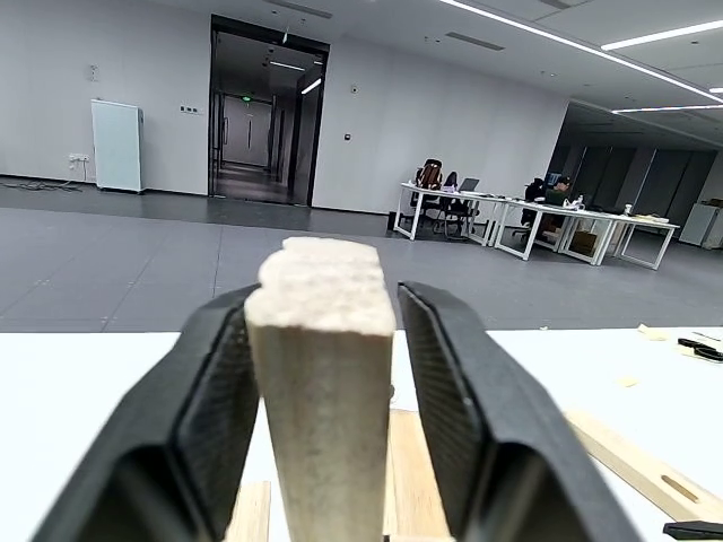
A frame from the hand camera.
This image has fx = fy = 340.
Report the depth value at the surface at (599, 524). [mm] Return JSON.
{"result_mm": 47}

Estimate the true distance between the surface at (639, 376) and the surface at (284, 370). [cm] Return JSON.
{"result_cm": 71.2}

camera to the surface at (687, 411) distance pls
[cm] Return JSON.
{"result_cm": 49.2}

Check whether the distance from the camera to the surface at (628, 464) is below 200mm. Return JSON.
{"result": false}

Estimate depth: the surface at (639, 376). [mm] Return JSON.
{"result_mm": 571}

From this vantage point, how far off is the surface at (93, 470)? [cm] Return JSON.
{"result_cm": 4.9}

